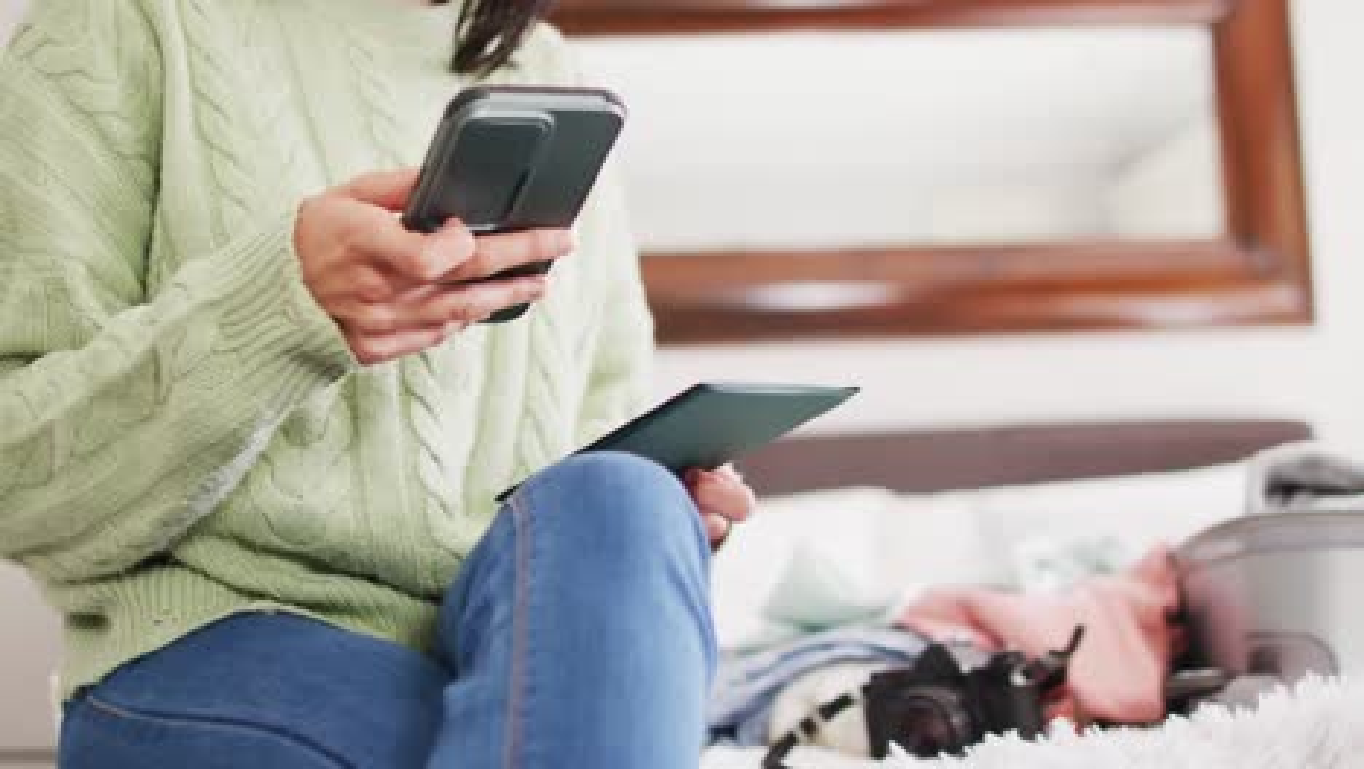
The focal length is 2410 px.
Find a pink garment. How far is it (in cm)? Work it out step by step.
Location: (1050, 621)
Edges: (907, 610), (1173, 651)
Apparent span = sqrt((1173 - 907)**2 + (651 - 610)**2) = 269 px
Actual span ~ 23.7 cm
Depth = focal length * actual span / apparent span = 2410 * 23.7 / 269 = 212.3 cm
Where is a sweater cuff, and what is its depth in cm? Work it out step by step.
Location: (275, 304)
Edges: (231, 246), (330, 377)
Apparent span = sqrt((330 - 231)**2 + (377 - 246)**2) = 164 px
Actual span ~ 9.6 cm
Depth = focal length * actual span / apparent span = 2410 * 9.6 / 164 = 141.1 cm
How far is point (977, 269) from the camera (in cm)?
283.3
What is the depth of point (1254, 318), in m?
2.856
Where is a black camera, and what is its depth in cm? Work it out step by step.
Location: (960, 700)
Edges: (867, 718), (1062, 683)
Apparent span = sqrt((1062 - 867)**2 + (718 - 683)**2) = 198 px
Actual span ~ 16.0 cm
Depth = focal length * actual span / apparent span = 2410 * 16.0 / 198 = 194.7 cm
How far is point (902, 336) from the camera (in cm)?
283.5
